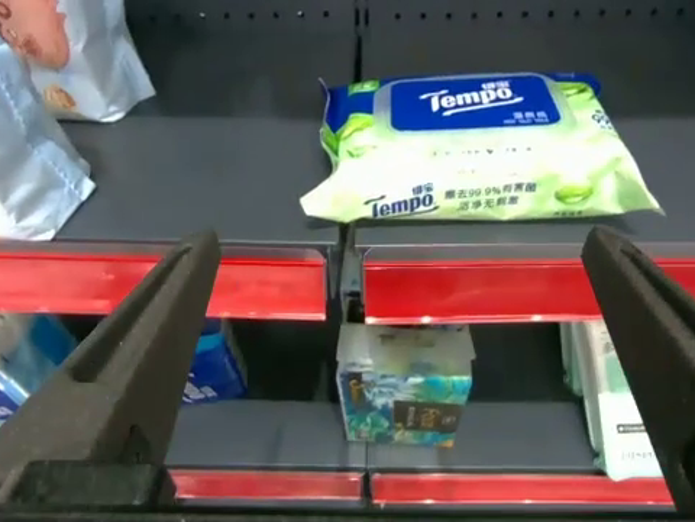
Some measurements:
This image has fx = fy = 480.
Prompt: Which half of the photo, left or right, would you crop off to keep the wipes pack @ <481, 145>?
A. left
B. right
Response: A

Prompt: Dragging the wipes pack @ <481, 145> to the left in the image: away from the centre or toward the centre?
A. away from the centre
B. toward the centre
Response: B

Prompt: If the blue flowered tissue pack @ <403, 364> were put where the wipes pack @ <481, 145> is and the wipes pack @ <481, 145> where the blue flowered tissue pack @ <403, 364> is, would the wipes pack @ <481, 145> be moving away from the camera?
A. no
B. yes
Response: B

